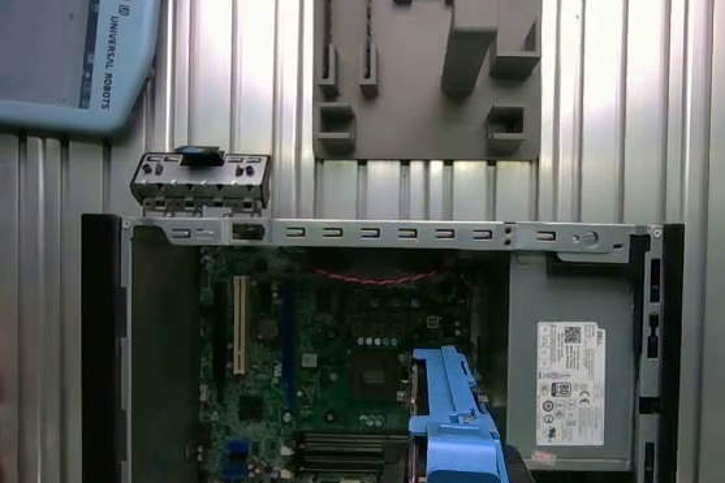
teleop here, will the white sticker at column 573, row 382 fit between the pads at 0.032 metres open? no
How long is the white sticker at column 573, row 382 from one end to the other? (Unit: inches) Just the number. 3
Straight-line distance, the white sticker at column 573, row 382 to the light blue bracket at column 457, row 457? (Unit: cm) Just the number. 22
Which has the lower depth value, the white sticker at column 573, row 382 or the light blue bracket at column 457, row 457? light blue bracket
